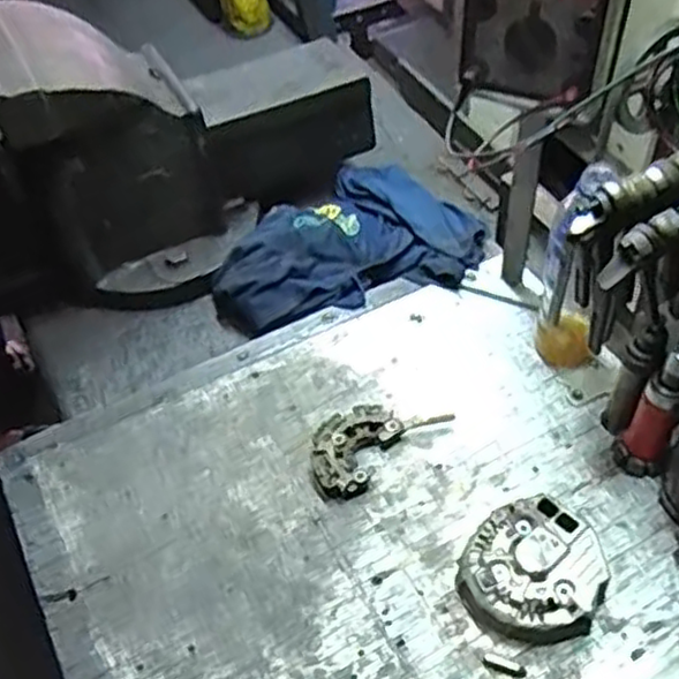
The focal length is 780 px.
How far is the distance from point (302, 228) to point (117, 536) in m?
0.398

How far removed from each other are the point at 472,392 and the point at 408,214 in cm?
25.8

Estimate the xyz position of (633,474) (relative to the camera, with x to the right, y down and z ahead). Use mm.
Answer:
(263, 121, 678)

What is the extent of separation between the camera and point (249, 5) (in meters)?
1.262

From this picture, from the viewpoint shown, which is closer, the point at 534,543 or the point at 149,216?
the point at 534,543

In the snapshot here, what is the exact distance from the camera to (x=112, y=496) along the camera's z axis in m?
0.710

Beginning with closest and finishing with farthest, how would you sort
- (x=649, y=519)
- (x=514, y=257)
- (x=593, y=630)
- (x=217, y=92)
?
(x=593, y=630) → (x=649, y=519) → (x=514, y=257) → (x=217, y=92)

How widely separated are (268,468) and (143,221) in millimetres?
329

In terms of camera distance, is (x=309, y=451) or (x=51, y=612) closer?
(x=51, y=612)

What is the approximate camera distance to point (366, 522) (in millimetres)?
674

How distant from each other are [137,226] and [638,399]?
554mm

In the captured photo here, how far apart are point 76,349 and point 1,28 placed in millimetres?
312

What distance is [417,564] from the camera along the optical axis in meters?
0.640

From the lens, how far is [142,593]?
64.5cm

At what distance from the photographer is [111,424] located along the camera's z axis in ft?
2.527

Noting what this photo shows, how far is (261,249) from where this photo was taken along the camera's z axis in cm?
87.4

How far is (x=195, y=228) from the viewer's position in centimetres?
91.9

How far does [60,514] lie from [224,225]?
0.393m

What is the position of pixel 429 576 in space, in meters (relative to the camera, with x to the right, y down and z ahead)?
(0.075, 0.199, 0.631)

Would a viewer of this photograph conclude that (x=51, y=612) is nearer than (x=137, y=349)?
Yes

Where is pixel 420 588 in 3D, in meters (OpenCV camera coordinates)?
(0.067, 0.207, 0.625)

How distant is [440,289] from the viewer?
856 millimetres

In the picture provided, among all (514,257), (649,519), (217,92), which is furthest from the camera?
(217,92)
